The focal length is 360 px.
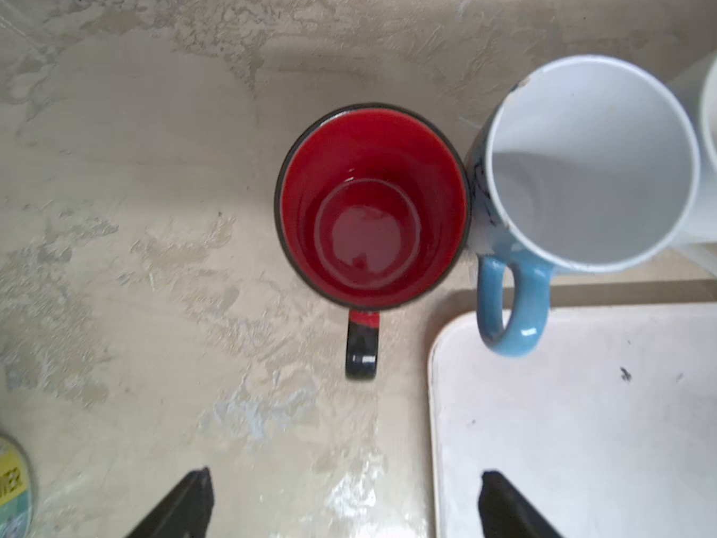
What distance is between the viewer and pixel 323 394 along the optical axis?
237 millimetres

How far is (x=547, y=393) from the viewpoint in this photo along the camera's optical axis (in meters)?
0.232

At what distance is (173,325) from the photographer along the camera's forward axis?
0.238 metres

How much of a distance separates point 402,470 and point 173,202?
0.736ft

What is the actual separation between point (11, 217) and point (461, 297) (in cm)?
30.8

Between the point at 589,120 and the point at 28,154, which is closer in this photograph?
the point at 589,120

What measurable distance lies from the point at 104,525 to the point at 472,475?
0.244 metres

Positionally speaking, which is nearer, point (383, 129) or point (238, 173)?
point (383, 129)

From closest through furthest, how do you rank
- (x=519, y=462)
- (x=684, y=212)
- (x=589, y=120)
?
(x=684, y=212), (x=589, y=120), (x=519, y=462)

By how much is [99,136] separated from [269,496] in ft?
0.833

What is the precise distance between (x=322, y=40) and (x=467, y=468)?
27.8 centimetres

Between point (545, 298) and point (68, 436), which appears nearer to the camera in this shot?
point (545, 298)

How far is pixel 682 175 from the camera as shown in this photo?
0.133 metres

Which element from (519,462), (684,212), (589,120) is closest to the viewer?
(684,212)

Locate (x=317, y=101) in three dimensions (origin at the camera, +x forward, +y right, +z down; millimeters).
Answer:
(233, -28, -105)

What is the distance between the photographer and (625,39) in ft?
0.758

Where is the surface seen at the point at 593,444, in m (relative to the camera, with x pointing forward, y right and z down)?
(0.233, 0.147, 0.103)

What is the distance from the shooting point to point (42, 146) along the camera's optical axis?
0.773ft

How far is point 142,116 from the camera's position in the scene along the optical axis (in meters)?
0.235

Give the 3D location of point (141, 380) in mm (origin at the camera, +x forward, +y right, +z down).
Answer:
(239, -146, 70)

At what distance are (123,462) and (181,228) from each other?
152mm

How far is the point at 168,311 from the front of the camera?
0.237 meters

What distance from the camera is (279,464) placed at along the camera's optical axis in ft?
0.785
